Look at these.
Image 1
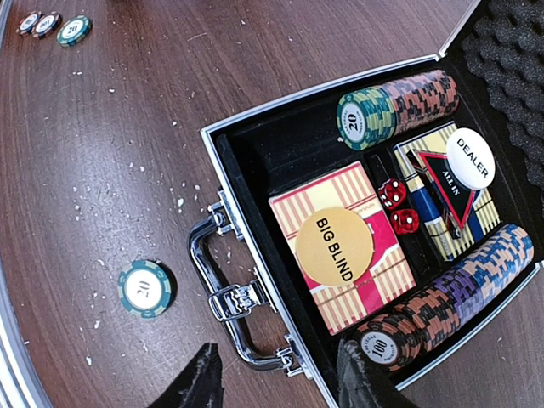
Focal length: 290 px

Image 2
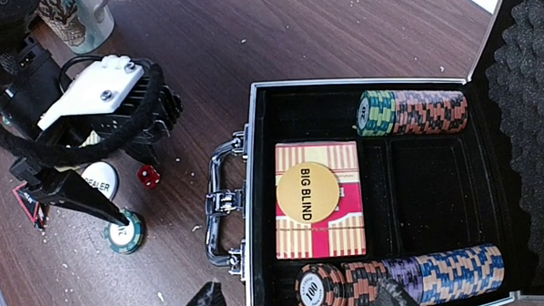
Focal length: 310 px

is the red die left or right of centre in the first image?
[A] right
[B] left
A
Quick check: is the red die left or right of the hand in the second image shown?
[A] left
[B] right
A
